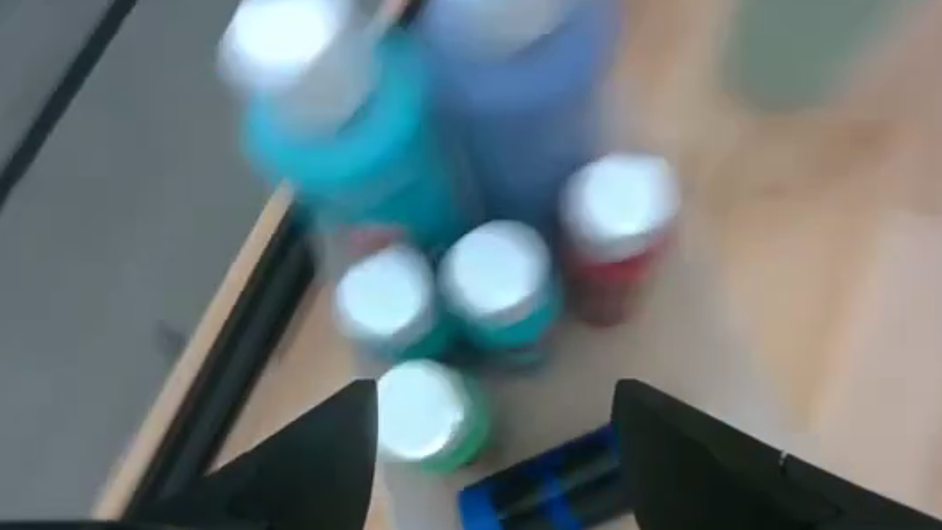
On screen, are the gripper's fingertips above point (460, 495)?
yes
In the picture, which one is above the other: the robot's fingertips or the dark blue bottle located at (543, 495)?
the robot's fingertips
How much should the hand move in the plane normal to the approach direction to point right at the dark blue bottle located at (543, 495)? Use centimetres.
2.2 cm right and 8.2 cm down
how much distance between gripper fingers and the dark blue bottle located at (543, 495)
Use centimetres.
11.5 cm
